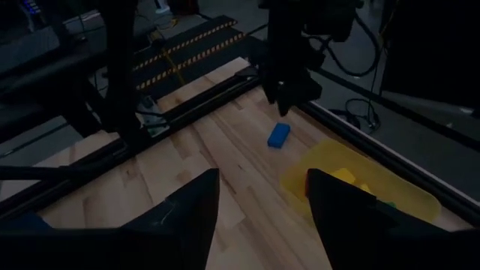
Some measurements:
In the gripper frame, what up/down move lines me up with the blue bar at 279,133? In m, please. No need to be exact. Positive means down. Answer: 0.12
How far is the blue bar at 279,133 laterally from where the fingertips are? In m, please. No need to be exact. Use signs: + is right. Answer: 0.07
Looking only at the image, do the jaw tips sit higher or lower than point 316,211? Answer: higher
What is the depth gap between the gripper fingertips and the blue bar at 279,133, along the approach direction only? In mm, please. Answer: 399
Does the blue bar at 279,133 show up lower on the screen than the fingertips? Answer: no
